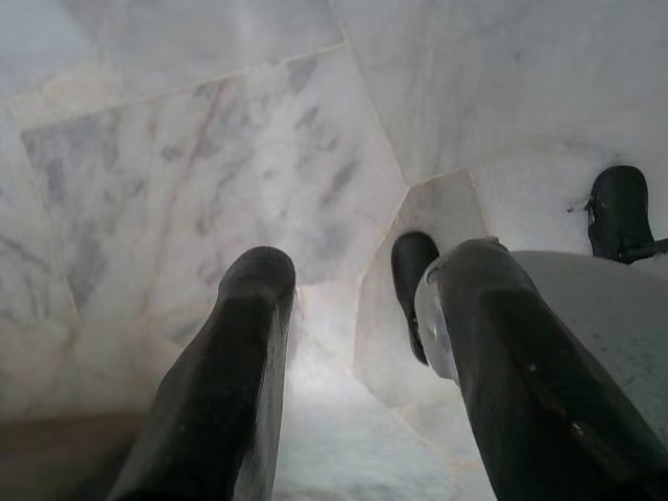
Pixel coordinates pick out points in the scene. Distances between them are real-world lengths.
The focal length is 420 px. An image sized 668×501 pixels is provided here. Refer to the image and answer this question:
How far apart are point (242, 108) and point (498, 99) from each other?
1.144ft

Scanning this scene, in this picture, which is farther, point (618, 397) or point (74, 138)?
point (74, 138)

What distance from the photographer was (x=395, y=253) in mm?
585

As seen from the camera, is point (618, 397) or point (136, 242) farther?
point (136, 242)

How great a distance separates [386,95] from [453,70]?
0.094 metres

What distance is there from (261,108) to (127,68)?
7.70 inches

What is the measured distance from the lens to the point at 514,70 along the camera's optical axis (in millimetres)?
556

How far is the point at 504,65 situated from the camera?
0.555 m

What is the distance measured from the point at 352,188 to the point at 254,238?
15.7 cm

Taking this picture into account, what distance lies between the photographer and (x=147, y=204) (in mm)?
606

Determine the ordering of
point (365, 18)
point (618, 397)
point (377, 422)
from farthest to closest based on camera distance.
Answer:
1. point (377, 422)
2. point (365, 18)
3. point (618, 397)

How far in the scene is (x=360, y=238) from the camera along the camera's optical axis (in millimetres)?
597

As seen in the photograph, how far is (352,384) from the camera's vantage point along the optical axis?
62.7 cm

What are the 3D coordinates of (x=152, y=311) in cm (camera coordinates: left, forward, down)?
(27.8, 63.4, 9.2)

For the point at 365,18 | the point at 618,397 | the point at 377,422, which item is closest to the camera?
the point at 618,397

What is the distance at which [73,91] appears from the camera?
0.593 m

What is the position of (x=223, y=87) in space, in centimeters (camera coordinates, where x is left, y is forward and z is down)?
(15.6, 57.9, -22.6)

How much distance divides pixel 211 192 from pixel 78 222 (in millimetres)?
206

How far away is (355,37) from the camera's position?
1.832ft

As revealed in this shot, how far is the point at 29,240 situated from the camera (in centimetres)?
62.2

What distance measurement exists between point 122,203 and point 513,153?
0.557 meters

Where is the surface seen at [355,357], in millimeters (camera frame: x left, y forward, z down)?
(-28, 619, 157)

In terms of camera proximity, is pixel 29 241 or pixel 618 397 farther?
pixel 29 241
